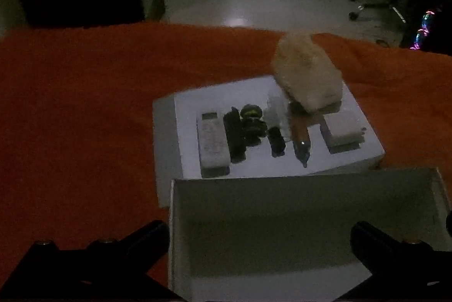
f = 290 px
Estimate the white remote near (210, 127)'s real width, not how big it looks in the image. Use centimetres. about 4.7 centimetres
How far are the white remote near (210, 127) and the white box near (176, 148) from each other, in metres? about 0.072 metres
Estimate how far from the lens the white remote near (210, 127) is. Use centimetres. about 48.5 centimetres
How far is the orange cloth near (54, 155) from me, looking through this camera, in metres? about 0.456 metres
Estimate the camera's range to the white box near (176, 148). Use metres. about 0.491 metres
